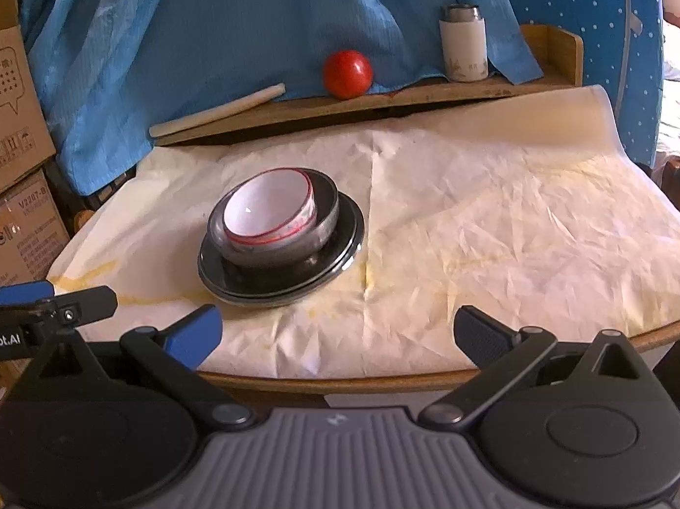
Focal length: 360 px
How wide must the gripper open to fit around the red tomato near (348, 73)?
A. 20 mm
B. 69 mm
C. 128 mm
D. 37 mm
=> B.
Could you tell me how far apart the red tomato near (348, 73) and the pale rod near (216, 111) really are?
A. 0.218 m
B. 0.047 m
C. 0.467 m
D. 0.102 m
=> A.
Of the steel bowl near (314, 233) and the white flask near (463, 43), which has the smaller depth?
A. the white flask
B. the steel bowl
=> B.
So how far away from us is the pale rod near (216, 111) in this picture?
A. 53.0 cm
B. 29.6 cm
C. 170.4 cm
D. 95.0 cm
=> A.
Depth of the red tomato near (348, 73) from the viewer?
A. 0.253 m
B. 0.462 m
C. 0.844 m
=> B.
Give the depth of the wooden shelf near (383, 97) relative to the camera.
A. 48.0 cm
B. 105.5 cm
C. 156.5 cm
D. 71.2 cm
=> A.
